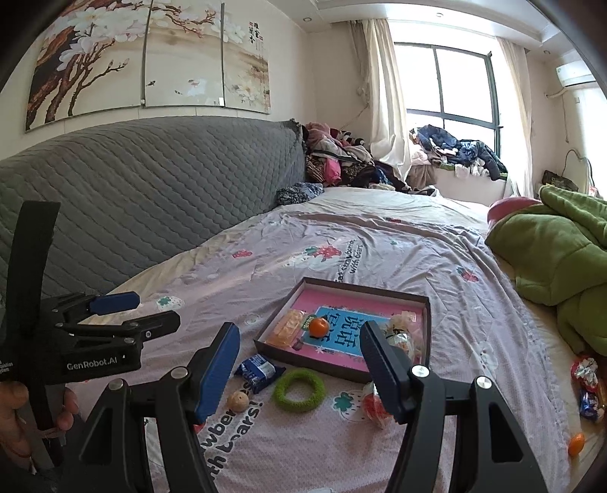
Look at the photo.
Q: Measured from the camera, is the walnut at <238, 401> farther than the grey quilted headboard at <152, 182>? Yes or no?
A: no
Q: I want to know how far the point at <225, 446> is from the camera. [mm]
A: 229mm
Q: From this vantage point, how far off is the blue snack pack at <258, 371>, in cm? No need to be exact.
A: 34cm
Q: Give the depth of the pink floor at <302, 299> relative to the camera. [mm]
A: 539mm
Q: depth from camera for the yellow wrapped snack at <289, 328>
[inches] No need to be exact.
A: 17in
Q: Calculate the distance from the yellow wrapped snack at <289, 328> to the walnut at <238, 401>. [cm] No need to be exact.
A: 17cm
